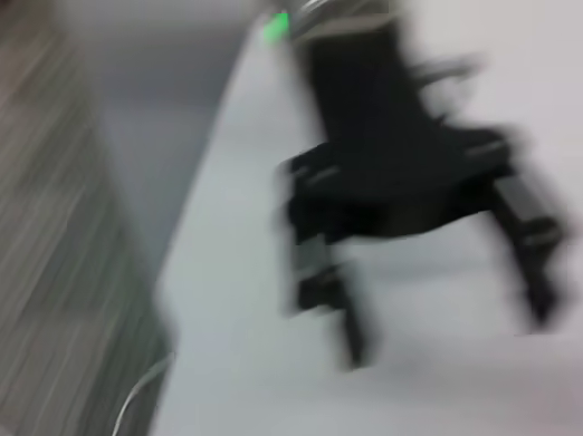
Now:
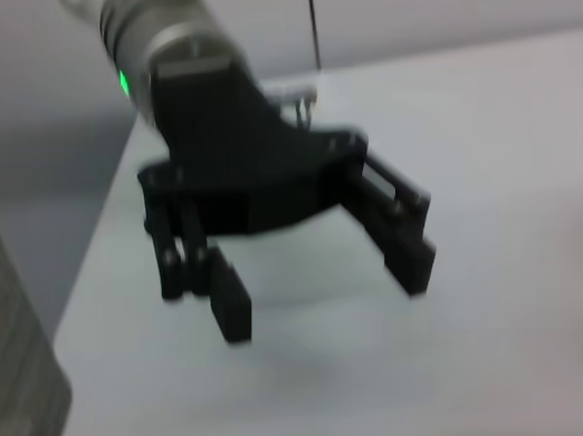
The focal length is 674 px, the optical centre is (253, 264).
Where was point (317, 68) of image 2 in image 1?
out of view
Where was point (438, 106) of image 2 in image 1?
[572, 45]
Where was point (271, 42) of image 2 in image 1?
out of view
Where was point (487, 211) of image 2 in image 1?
out of view
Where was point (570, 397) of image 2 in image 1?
out of view
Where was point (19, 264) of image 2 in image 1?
[120, 170]
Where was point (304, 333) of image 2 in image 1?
[408, 295]
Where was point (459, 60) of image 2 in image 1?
out of view
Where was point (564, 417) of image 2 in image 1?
out of view
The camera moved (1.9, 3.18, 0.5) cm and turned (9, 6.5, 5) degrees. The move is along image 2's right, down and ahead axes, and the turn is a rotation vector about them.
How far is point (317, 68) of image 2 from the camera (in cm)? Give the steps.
Same point in image 1: out of view, so can't triangulate
Estimated depth: about 73.8 cm
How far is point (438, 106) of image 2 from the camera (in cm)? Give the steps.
Same point in image 1: (572, 45)
Lens distortion: small
Without the rotation = (572, 45) rotated by (-9, -6.5, -5) degrees = (459, 143)
Parallax in y = 143 - 106 = 37 px
Pixels from centre = 143 - 264 = -121 px
Depth = (focal length * move down - pixels from centre * move ahead) / parallax = (674 * 3.18 - (-121) * 0.5) / 37 = (2143.32 - (-60.5)) / 37 = 2203.82 / 37 = 59.6 cm
